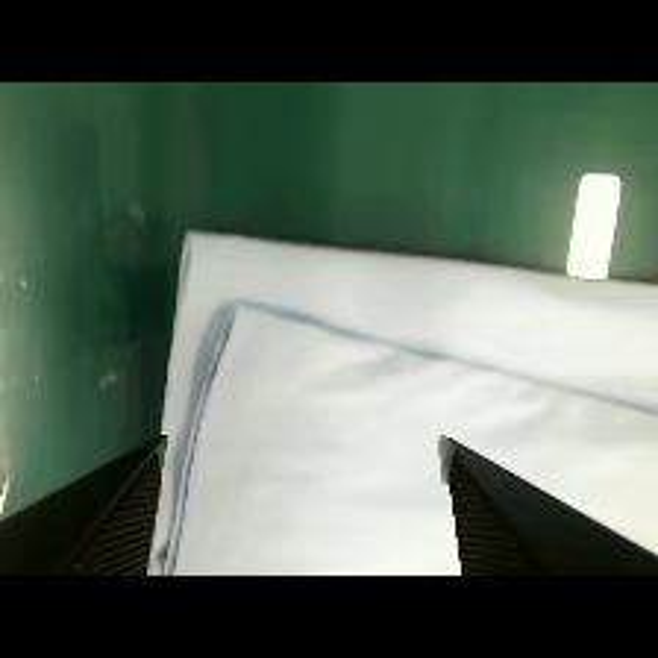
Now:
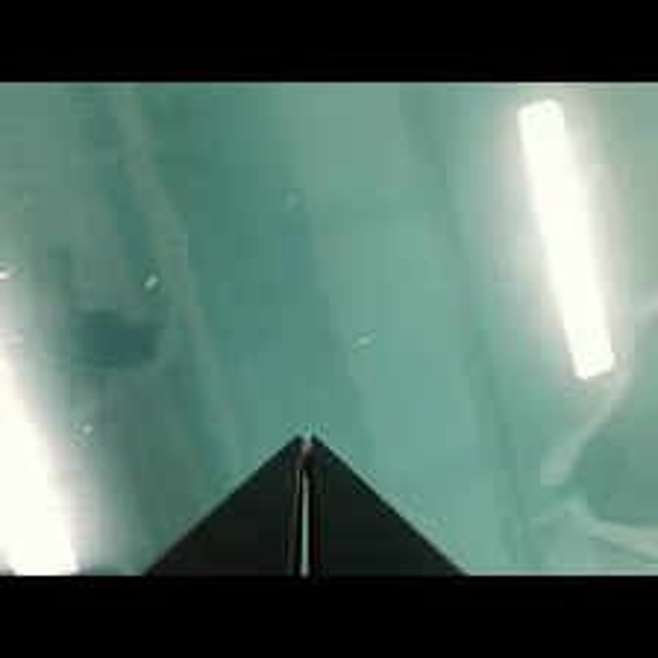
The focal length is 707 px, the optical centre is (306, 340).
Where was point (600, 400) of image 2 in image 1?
out of view
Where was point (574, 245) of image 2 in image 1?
out of view
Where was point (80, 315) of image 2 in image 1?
out of view
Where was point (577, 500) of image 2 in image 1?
out of view
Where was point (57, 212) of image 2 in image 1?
out of view
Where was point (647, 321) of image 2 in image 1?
out of view
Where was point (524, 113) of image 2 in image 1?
out of view
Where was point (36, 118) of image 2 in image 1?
out of view
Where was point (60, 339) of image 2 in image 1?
out of view
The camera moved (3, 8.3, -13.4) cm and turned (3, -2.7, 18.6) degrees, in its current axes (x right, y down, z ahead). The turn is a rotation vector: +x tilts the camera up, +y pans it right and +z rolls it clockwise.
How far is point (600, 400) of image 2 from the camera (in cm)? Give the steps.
Match in image 1: out of view, so can't triangulate
Estimated depth ≈ 51.2 cm
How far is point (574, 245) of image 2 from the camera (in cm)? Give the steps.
Match in image 1: out of view, so can't triangulate
Estimated depth ≈ 49.3 cm
